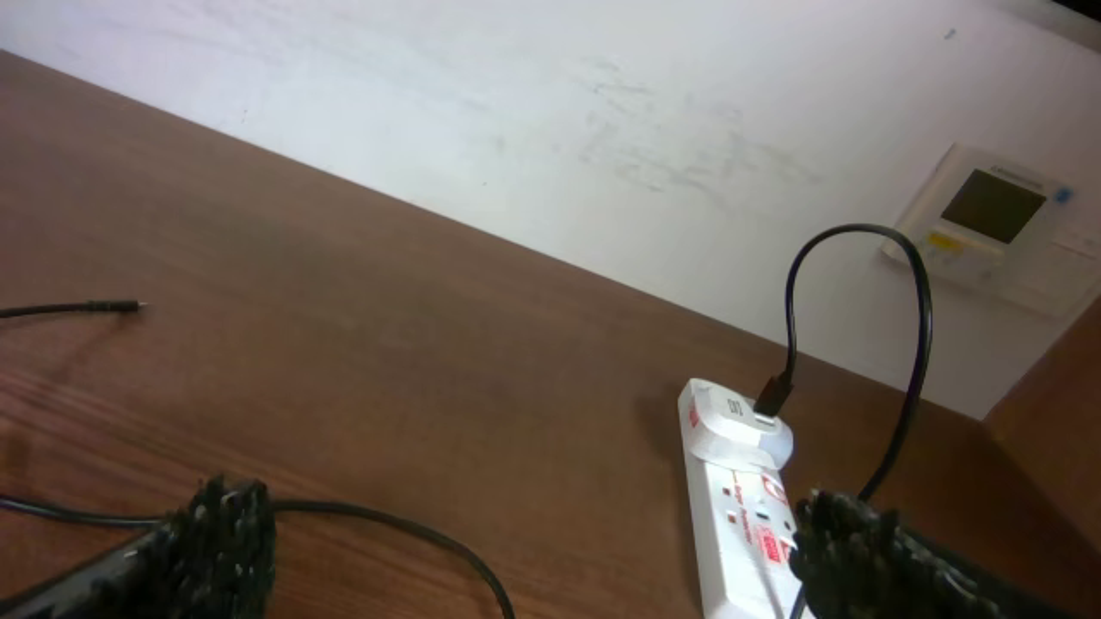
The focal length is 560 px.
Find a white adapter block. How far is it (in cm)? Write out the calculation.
Pixel: (740, 444)
Edges: (689, 503), (785, 494)
Span in pixels = sqrt((785 - 689)^2 + (503 - 494)^2) = 96 px
True span: about 6.5 cm
Depth = focal length * true span / span in pixels = 560 * 6.5 / 96 = 37.9 cm
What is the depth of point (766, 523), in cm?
33.6
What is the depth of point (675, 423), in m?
0.440
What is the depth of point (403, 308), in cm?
44.3
